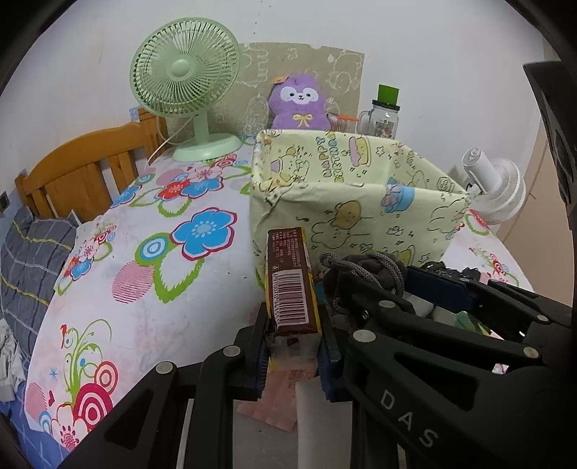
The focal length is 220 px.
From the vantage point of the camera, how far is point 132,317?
161mm

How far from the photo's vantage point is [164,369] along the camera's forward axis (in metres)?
0.061

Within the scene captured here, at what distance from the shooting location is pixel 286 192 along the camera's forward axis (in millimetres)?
128

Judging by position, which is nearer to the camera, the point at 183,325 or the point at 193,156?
the point at 183,325

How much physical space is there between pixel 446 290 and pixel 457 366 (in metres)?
0.082

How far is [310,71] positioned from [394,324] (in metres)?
0.634

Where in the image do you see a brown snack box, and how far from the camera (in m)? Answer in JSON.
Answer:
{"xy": [290, 281], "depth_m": 0.100}

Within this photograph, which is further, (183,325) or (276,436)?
(183,325)

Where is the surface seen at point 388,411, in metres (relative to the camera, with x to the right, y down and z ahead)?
(0.025, 0.040, 0.041)

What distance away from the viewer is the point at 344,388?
5.9 cm

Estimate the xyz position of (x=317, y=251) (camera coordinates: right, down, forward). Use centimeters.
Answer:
(2.1, 0.0, 16.8)

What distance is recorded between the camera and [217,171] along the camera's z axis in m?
0.377

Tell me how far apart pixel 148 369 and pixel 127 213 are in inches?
10.34

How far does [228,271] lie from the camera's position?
207 mm

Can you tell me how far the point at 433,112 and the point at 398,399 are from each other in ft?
2.720

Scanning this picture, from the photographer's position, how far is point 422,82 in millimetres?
449

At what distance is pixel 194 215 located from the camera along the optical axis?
0.894 ft

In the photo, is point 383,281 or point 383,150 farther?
point 383,150
